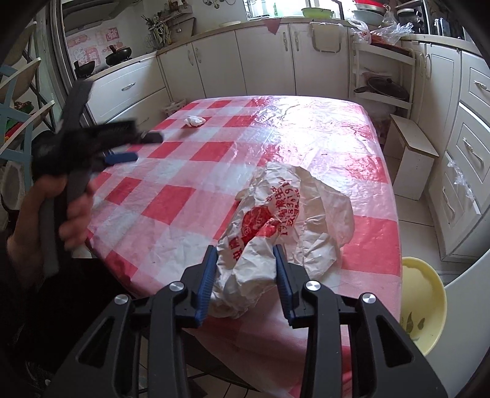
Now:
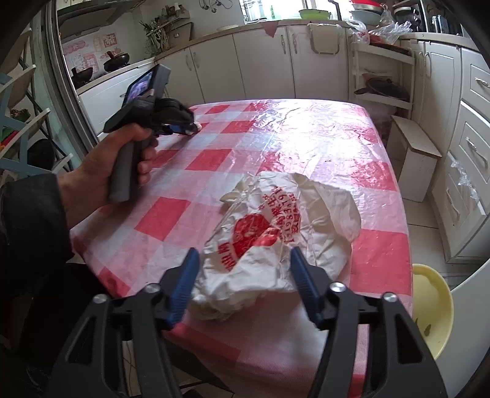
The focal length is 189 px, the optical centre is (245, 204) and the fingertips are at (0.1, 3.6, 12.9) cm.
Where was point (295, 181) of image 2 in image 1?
[297, 175]
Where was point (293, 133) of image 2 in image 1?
[293, 128]
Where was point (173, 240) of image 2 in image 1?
[179, 223]
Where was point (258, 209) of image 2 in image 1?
[265, 201]
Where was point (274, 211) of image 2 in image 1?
[277, 202]
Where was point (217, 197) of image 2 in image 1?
[220, 185]
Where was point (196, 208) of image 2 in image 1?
[201, 194]
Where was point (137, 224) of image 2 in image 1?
[143, 210]
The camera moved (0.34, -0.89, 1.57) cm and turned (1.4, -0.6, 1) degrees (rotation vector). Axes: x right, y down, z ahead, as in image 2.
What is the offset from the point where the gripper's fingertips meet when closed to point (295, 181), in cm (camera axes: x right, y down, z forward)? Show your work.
Same point in image 1: (297, 175)
Lens distortion: small
With the camera's turn undone = (297, 175) rotated by (-1.4, 0.6, -1) degrees = (298, 179)
Shift in x = 298 - 295 = 3 px, too small to triangulate
Estimated depth ≈ 13.4 cm
Right of the camera ≈ 3.7 cm
Down from the camera ≈ -1.7 cm
From the fingertips = (right, down, depth) - fingertips = (3.7, -1.7, 13.4) - (0.1, 3.6, 12.9) = (3.6, -5.3, 0.5) cm
Would the fingertips close on that exact spot? no
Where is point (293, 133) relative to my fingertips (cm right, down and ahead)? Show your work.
Same point in image 1: (293, 128)
Lens distortion: small
With the camera's turn undone = (293, 128) rotated by (-1.4, 0.6, -1) degrees = (293, 132)
Shift in y = 132 - 133 = -1 px, too small to triangulate
Estimated depth ≈ 27.4 cm
Right of the camera ≈ 7.7 cm
Down from the camera ≈ -11.2 cm
From the fingertips = (right, down, depth) - fingertips = (7.7, -11.2, 27.4) - (0.1, 3.6, 12.9) = (7.6, -14.8, 14.5) cm
Would the fingertips close on that exact spot? no
